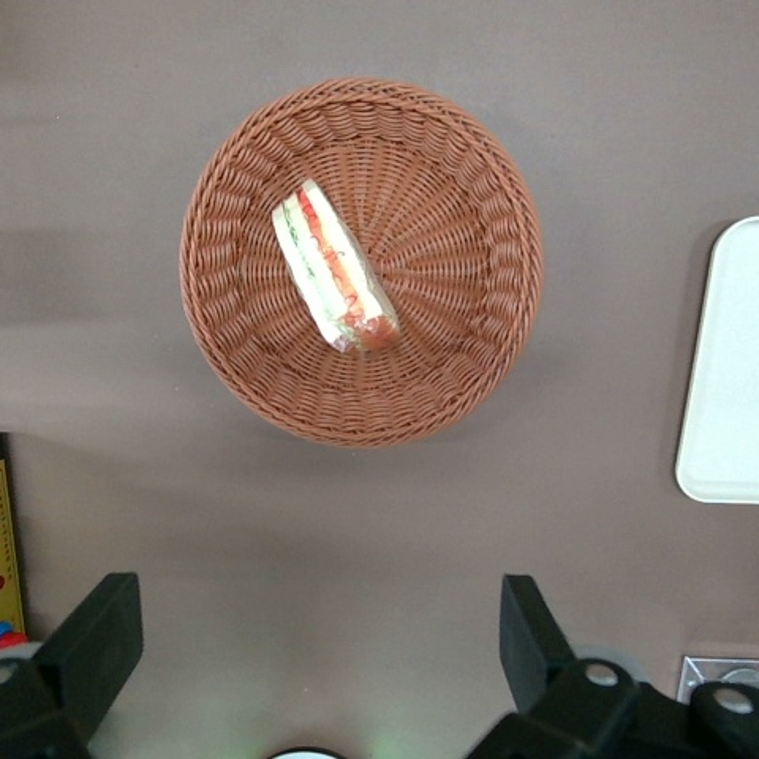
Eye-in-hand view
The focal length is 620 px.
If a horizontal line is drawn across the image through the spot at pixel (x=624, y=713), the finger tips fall above it.
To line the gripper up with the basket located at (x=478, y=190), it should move 10.3 centimetres to the right and 15.6 centimetres up.
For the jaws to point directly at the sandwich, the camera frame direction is up.
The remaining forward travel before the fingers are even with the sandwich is 30.9 centimetres.
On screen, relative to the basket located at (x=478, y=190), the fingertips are lower.
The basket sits 50.8 centimetres from the camera.
